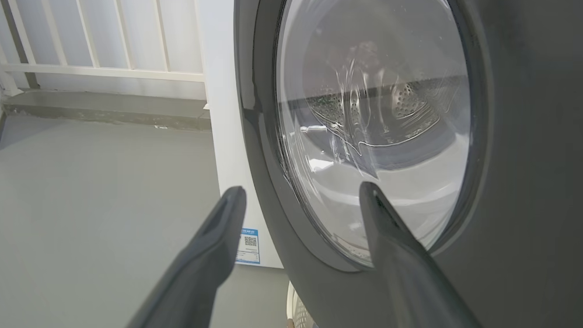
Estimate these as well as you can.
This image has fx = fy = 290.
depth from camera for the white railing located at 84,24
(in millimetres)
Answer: 1273 mm
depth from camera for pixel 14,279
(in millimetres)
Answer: 655 mm
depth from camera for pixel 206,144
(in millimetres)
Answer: 1235 mm
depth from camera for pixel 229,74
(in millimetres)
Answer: 455 mm
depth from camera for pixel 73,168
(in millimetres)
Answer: 1051 mm
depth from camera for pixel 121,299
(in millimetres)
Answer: 620 mm
